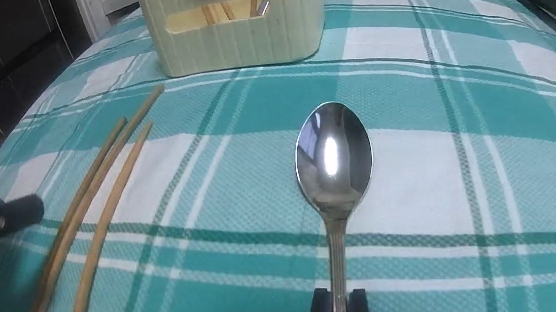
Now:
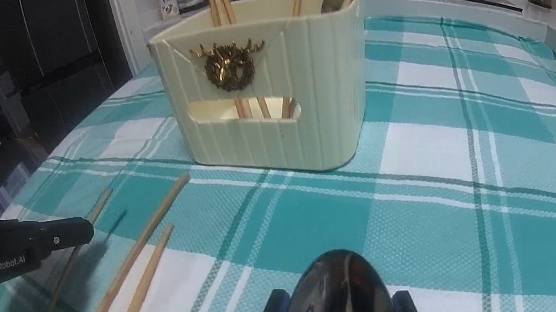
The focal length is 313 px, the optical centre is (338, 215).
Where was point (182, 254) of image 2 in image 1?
[163, 139]
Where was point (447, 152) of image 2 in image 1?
[403, 43]
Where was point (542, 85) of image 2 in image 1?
[491, 4]
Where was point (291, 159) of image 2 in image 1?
[261, 54]
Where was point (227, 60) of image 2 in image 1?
out of view
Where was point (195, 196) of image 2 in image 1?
[171, 98]
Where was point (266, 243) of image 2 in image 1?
[243, 115]
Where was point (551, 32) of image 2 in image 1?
out of view
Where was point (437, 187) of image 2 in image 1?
[397, 65]
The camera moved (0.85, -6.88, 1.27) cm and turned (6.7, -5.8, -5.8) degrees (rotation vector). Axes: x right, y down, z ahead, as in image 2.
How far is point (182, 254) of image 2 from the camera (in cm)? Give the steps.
Same point in image 1: (163, 139)
Lens distortion: too large to triangulate
Estimated depth ≈ 19.8 cm
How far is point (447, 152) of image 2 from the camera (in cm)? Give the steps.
Same point in image 1: (403, 43)
Lens distortion: too large to triangulate
Estimated depth ≈ 25.4 cm
